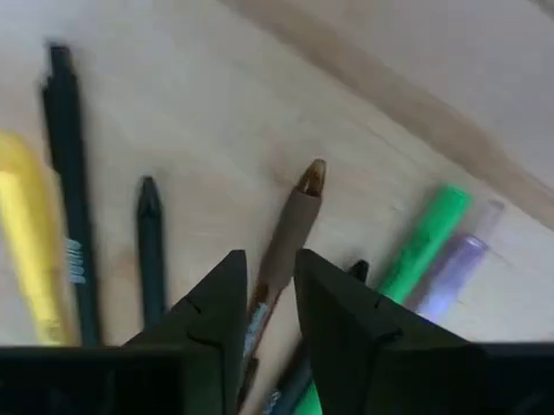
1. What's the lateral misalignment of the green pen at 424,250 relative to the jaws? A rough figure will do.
Roughly 5 centimetres to the right.
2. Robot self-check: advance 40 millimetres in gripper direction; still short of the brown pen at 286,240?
nope
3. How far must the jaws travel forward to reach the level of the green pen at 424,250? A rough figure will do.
The green pen at 424,250 is 1 centimetre ahead.
